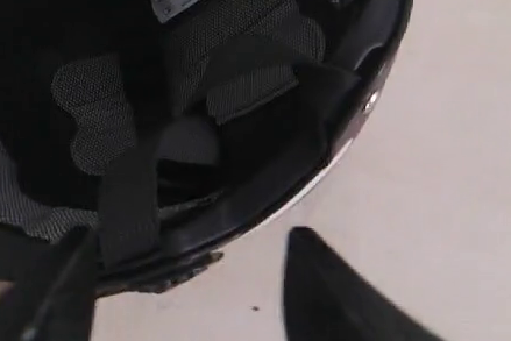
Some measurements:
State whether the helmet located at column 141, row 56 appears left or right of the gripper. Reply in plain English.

Going by the photo, left.

